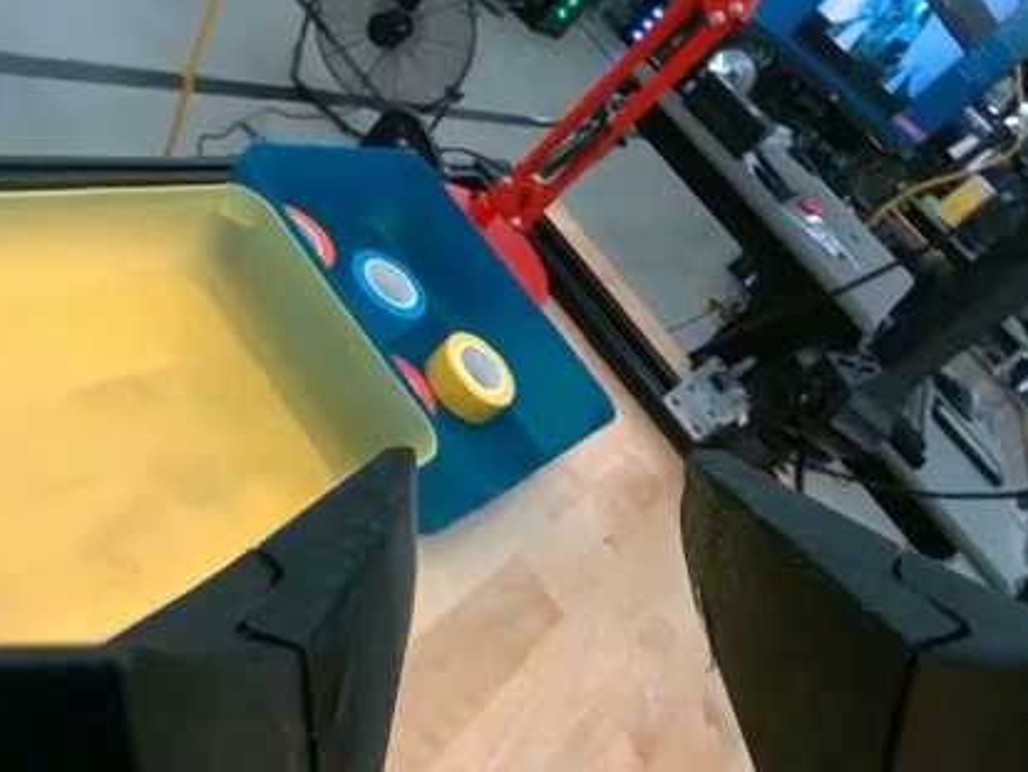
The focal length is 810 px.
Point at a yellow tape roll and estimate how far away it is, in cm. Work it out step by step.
Location: (468, 371)
Edges: (438, 348), (502, 411)
Size in pixels = √((502 - 438)² + (411 - 348)²) = 90 px
True size ≈ 6.1 cm
Distance from the camera = focal length × true size / size in pixels = 810 × 6.1 / 90 = 54.9 cm
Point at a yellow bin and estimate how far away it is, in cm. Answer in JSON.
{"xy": [31, 390], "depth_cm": 35.7}
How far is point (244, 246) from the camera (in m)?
0.46
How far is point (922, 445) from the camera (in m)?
0.98
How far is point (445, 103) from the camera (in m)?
2.72
